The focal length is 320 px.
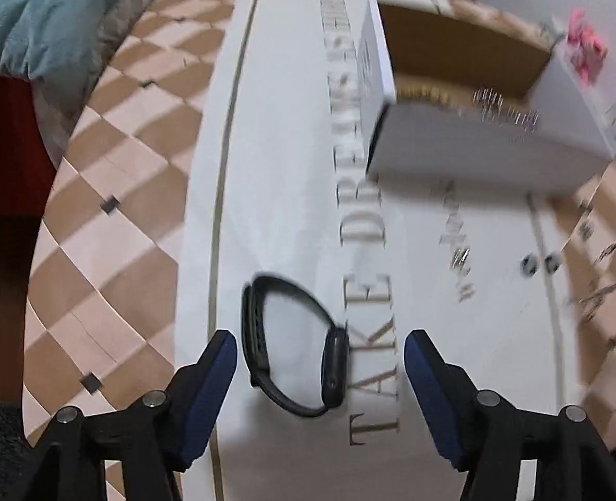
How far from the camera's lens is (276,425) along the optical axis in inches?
5.97

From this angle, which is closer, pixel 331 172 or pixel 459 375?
pixel 459 375

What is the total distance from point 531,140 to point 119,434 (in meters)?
0.228

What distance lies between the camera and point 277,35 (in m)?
0.256

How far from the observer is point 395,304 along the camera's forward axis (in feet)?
0.574

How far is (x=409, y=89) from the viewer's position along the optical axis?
0.230 m

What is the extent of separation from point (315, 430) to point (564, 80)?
322 millimetres

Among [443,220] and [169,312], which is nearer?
[169,312]

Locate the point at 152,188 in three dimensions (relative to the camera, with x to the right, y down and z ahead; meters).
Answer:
(-0.105, -0.042, 0.196)

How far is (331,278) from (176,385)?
112 mm

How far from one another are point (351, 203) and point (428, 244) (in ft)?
0.178

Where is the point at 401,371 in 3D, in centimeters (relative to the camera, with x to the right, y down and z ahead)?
(5.1, 6.7, 16.3)

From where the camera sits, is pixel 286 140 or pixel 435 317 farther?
pixel 286 140

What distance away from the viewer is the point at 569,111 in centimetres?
17.9

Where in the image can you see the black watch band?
(296, 345)

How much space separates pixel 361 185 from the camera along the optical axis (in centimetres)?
20.0

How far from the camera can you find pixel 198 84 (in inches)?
9.06

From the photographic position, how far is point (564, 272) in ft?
0.601
